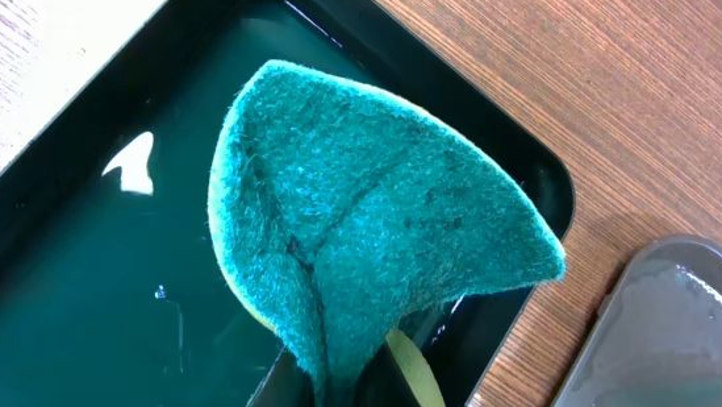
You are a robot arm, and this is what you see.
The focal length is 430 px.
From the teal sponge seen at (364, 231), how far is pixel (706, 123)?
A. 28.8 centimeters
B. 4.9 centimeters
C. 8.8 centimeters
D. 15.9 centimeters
A
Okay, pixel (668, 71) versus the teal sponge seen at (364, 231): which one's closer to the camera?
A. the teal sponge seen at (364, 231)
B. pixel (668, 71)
A
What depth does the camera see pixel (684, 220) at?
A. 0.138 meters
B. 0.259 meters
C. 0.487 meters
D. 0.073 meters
B
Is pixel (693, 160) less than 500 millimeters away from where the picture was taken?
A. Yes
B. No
A
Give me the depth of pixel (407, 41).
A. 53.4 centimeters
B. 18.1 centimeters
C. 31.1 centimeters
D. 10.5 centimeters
B
